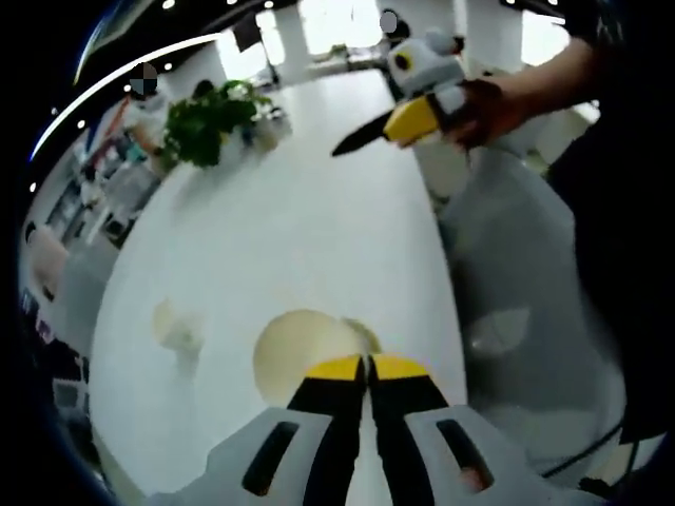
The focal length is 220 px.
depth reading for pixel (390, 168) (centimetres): 46.1
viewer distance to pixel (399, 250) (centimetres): 34.2
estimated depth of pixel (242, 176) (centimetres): 56.4
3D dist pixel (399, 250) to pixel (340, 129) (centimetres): 50.5
